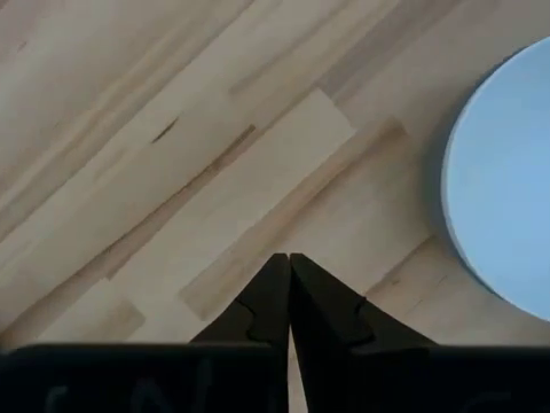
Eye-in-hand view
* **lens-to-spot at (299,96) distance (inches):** 10.1
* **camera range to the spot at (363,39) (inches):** 10.0
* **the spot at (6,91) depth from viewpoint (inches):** 9.7
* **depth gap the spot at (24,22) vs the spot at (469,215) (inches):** 1.3
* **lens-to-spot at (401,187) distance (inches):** 10.6
